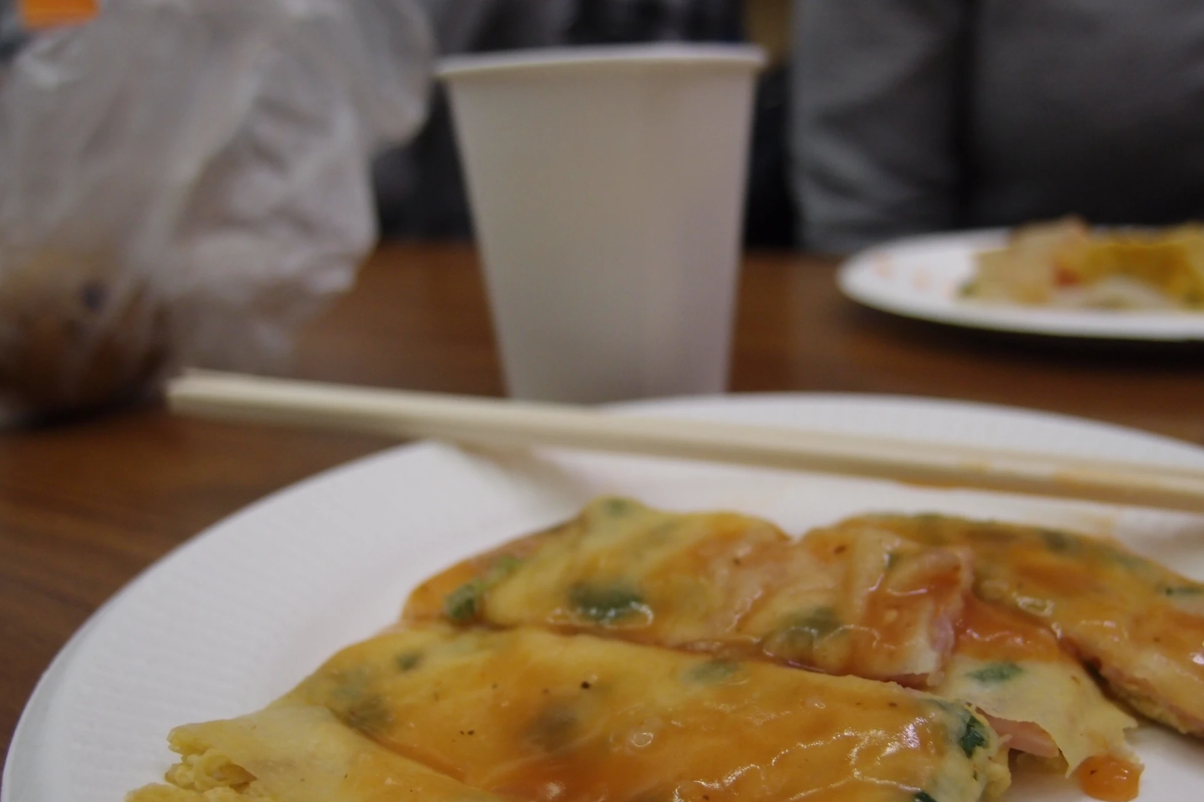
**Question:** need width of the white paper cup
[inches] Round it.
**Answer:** Somewhere near 3 inches.

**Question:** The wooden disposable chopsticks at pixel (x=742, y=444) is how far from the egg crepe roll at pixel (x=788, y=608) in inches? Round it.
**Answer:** Close to 2 inches.

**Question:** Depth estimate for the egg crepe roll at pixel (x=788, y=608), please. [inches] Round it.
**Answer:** 8 inches or so.

